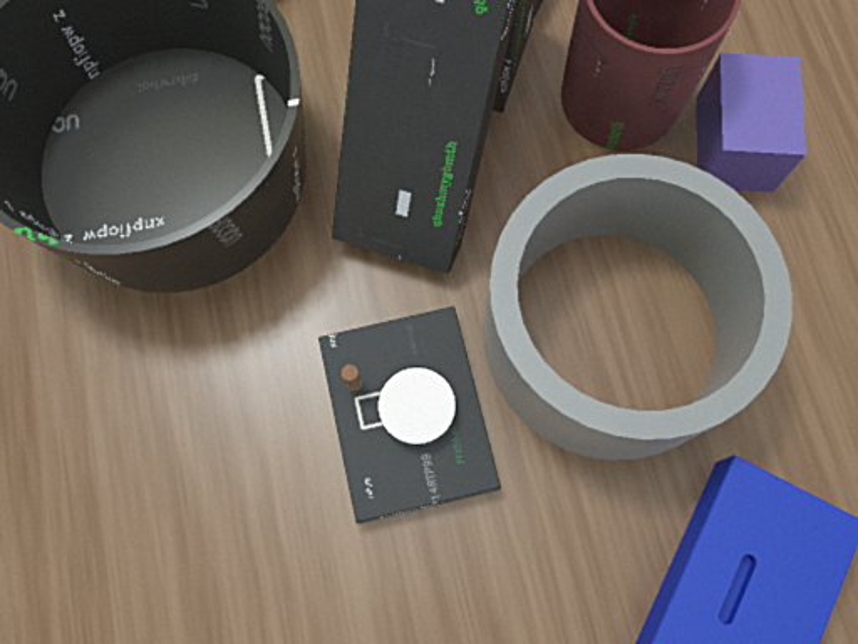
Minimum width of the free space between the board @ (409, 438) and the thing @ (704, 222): 0.7 centimeters
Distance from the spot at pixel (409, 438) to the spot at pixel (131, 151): 15.4 centimeters
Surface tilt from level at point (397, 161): 57 degrees
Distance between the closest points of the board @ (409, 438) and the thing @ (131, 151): 3.9 centimeters
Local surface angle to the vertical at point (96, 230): 90 degrees
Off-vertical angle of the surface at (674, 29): 2 degrees
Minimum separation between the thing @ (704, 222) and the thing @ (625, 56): 2.6 centimeters
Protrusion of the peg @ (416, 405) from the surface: 0.8 centimeters
